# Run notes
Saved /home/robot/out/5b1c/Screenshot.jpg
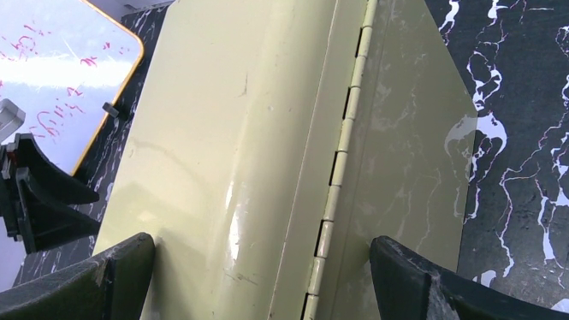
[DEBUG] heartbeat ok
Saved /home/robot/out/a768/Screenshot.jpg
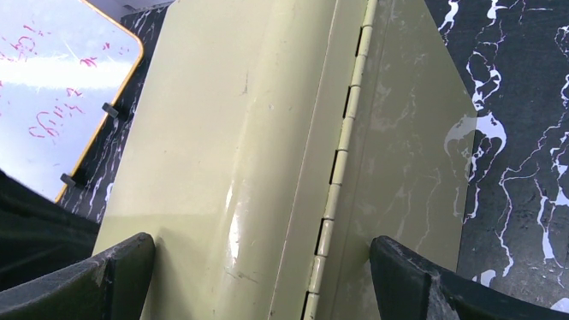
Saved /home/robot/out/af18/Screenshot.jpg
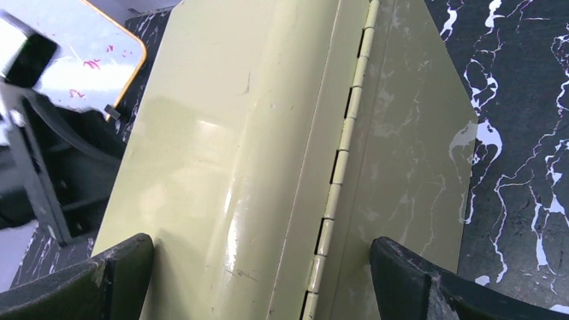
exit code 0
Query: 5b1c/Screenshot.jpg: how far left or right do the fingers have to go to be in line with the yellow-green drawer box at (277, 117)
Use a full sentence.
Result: The arm's lateral step to align the jaws with the yellow-green drawer box at (277, 117) is 0.7cm to the right.
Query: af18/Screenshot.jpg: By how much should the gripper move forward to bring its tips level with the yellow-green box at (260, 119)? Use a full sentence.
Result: The gripper's remaining advance to be level with the yellow-green box at (260, 119) is 1.4cm.
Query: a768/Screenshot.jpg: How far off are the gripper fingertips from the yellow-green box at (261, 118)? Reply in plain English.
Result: Straight-line range from the fingertips to the yellow-green box at (261, 118): 5.3cm.
